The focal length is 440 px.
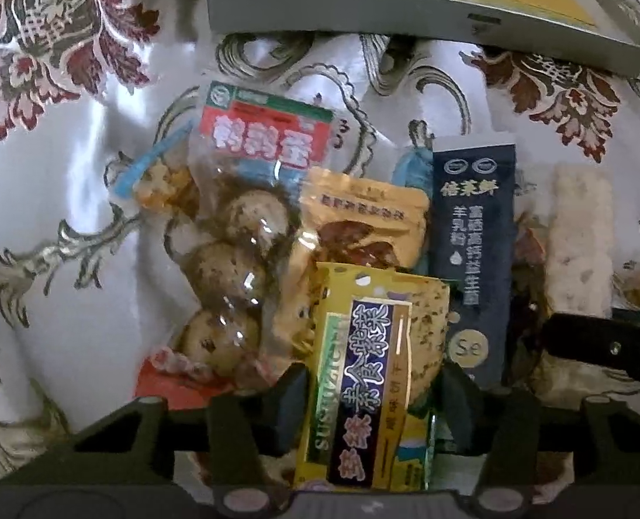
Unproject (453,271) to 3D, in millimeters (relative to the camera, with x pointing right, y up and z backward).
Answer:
(59, -5, -185)

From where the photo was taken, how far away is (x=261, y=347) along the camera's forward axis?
0.171 metres

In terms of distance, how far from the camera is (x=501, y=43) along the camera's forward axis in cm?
24.8

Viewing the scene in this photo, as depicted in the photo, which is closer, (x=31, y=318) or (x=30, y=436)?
(x=30, y=436)

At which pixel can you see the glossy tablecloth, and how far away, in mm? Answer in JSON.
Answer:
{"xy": [48, 191], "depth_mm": 172}

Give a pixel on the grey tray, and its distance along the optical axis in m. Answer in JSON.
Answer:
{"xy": [429, 22], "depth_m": 0.233}

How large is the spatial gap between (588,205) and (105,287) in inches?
9.86

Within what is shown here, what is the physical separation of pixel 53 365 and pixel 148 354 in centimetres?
4.0

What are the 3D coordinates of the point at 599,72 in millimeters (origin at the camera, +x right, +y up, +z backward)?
(216, 152, -266)

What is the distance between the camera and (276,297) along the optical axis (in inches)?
7.10

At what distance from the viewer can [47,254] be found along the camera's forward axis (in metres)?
0.163

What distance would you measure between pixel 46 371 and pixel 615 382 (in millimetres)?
248

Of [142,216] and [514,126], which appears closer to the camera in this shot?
[142,216]

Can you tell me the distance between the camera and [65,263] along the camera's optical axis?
0.545 feet

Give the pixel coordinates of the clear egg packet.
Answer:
[229, 238]

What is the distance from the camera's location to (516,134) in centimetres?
24.8

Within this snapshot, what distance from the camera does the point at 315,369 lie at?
0.514 ft

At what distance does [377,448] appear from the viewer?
0.143 m

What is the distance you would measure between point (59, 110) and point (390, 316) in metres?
0.189
